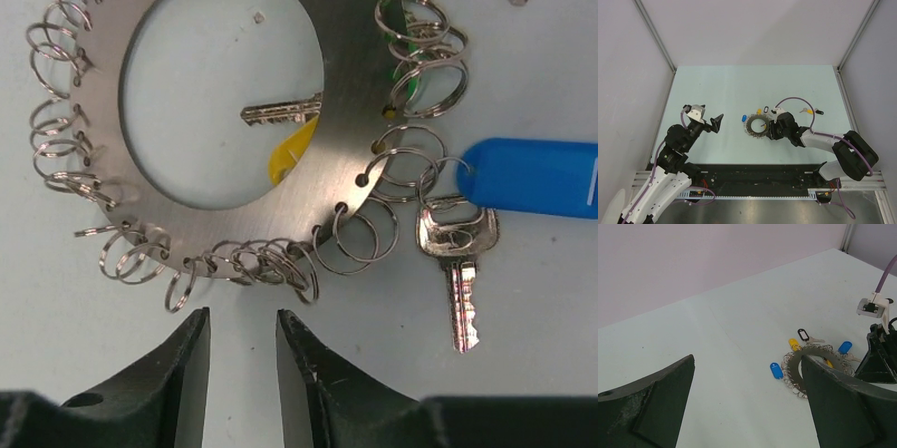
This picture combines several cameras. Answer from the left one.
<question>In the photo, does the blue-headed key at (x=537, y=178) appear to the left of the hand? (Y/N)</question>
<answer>N.</answer>
